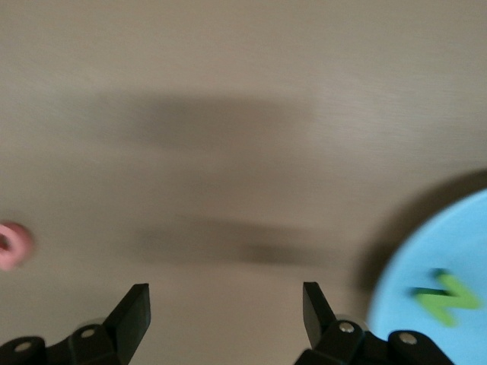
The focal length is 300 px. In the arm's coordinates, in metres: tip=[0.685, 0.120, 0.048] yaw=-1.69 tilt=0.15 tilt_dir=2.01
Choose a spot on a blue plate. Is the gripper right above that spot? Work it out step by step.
Blue plate: at (430, 293)
Where the gripper would land: (238, 252)
Offset right in the image ≈ 0.128 m
Offset up in the image ≈ -0.019 m
Image right, in the arm's axes = (cos(yaw), sin(yaw)) = (cos(-1.69), sin(-1.69)) = (-0.119, -0.993)
Image up, in the arm's axes = (-sin(yaw), cos(yaw)) = (0.993, -0.119)
Move = offset right · image right + offset up · image up = 0.128 · (-0.119, -0.993) + (-0.019) · (0.993, -0.119) = (-0.034, -0.125) m
Goal = tip + move = (0.685, 0.120) + (-0.034, -0.125) = (0.651, -0.005) m
Length of the move = √((-0.034)² + (-0.125)²) = 0.130 m
Lined up (within 0.02 m)? 0.130 ≥ 0.02, so no
